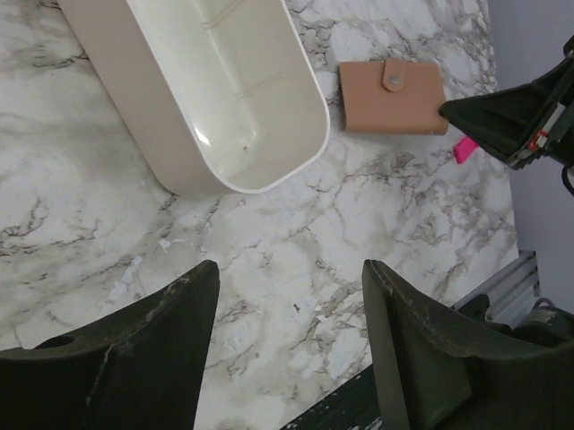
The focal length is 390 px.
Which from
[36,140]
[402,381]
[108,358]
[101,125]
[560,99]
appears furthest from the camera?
[560,99]

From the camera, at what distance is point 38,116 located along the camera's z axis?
9.02 inches

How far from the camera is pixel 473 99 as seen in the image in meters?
0.36

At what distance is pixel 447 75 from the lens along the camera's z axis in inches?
20.98

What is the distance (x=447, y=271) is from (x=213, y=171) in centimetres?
40.5

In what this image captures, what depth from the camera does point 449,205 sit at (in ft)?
1.71

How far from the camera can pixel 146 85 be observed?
20.7cm

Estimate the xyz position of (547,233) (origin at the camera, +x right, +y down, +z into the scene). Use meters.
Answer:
(0.470, 0.033, 0.667)

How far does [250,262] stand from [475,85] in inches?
19.29

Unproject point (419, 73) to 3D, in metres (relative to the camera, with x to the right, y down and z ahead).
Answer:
(0.134, -0.144, 0.385)

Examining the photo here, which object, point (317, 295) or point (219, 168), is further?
point (317, 295)

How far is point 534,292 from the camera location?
68.9cm

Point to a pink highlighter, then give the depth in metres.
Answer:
(464, 150), 0.543 metres

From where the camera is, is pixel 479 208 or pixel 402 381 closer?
pixel 402 381

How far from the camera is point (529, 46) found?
62.5cm

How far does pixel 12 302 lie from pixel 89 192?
0.237 feet

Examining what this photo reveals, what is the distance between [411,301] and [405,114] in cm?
31.5

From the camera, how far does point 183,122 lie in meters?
0.20
